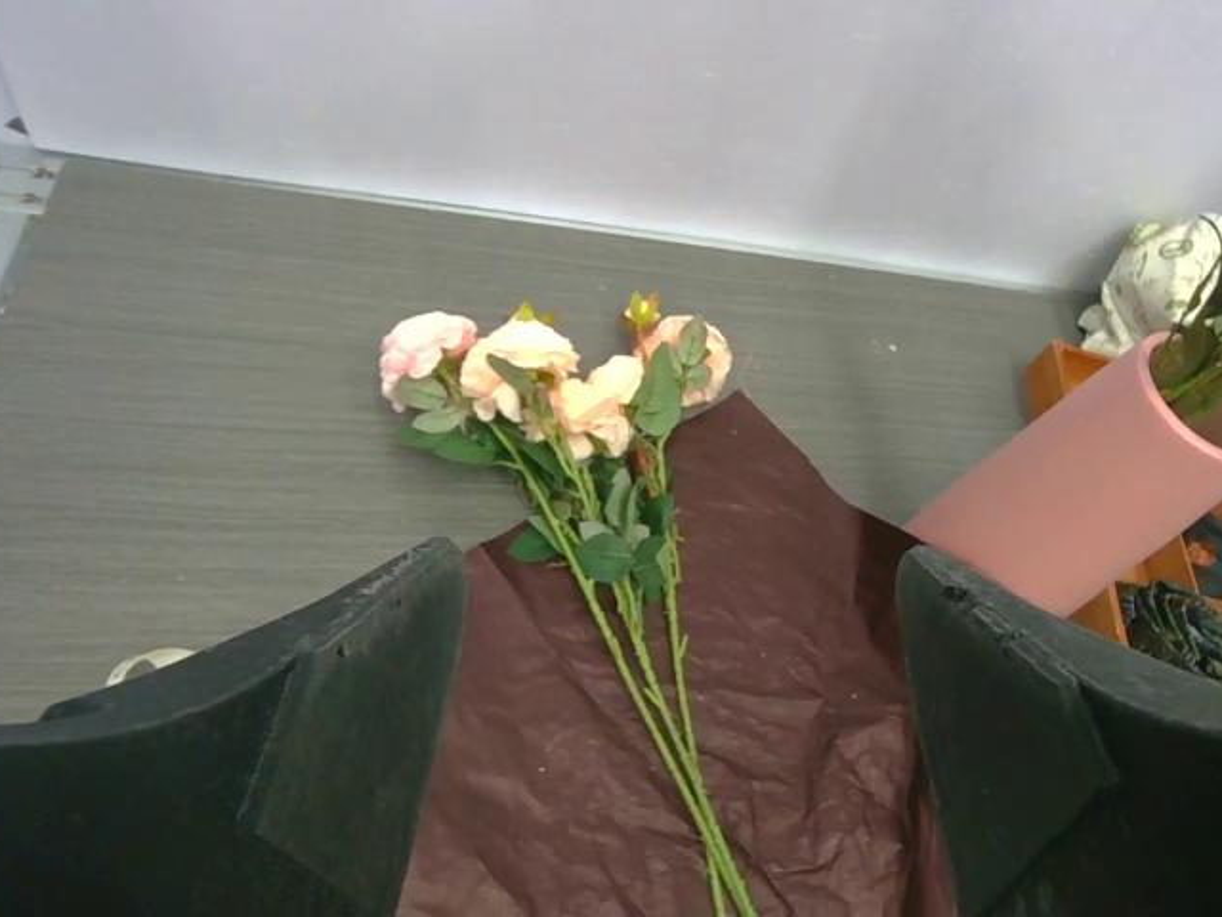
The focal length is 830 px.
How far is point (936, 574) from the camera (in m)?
0.126
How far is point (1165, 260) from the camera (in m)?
0.811
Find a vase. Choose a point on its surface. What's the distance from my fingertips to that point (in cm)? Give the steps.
Where the fingertips would meet: pixel (677, 563), depth ≈ 14.9 cm
Vase: pixel (1110, 476), depth ≈ 44.2 cm
Ahead = object depth - fingertip depth = 44.2 - 14.9 = 29.3 cm
Right of the fingertips ≈ 22.8 cm
Down from the fingertips ≈ -1.1 cm
Straight-line distance = √(ahead² + right² + down²) = √(29.3² + 22.8² + (-1.1)²) = 37.1 cm
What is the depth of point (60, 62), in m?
0.598
